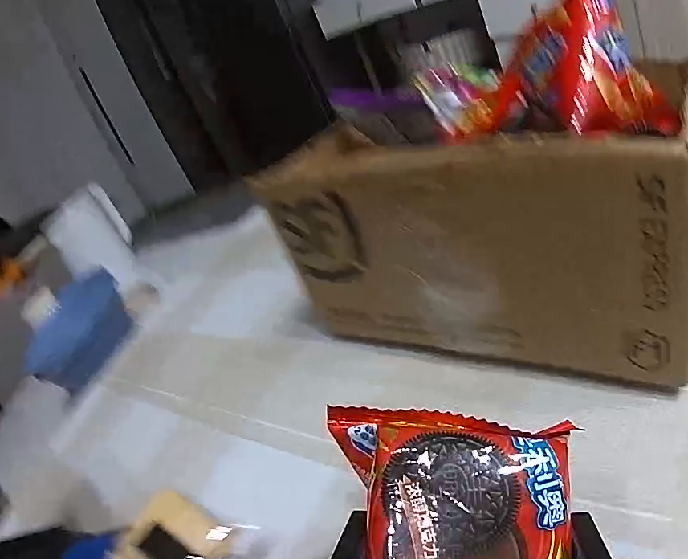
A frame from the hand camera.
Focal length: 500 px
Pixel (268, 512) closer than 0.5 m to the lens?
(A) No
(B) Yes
B
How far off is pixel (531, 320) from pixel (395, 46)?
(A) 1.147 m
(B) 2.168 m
B
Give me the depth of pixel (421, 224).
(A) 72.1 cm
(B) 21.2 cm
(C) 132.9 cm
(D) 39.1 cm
B
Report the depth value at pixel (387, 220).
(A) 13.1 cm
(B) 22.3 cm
B
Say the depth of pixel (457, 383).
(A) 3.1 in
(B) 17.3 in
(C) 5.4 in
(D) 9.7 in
D
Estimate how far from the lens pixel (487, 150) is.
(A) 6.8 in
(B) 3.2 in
A
